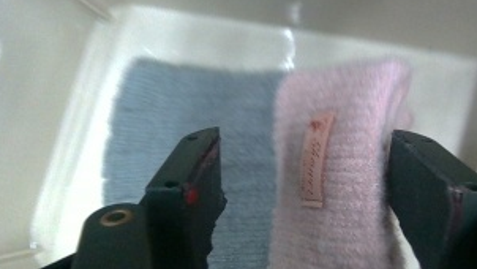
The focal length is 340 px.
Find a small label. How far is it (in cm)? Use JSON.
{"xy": [321, 124], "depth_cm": 11.5}
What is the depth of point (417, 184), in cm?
8.5
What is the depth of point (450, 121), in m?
0.15
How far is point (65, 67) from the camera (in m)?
0.21
